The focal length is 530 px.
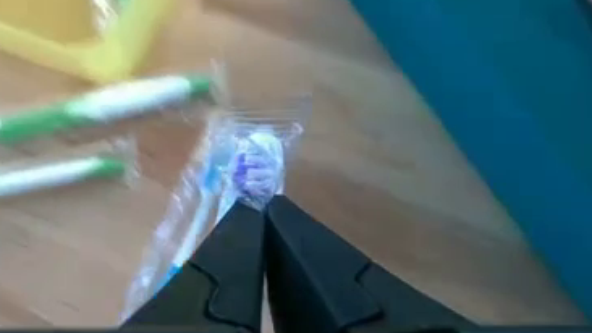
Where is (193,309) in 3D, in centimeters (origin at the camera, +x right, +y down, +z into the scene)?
(-1.2, 1.7, 6.1)

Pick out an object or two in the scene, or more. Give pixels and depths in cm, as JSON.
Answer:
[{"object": "wrapped toothbrush", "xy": [212, 193], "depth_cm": 23.9}]

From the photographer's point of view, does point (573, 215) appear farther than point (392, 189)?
No

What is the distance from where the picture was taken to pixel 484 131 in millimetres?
225

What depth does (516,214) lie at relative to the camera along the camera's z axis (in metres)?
0.24

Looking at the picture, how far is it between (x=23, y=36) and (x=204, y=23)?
89mm

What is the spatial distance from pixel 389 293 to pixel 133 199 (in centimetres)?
18.9

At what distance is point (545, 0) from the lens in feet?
0.89

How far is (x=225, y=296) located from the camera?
6.5 centimetres

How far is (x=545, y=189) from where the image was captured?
0.21m

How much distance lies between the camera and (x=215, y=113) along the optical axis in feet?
0.80

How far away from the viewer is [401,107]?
25.7 cm

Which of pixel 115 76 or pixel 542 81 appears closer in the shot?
pixel 115 76

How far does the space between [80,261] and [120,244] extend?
0.02m

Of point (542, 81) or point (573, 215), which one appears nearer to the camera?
point (573, 215)

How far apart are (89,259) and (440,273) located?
0.510 feet

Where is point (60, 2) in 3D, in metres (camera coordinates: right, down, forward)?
(-0.122, -0.085, 0.252)

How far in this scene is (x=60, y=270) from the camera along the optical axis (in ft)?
0.75
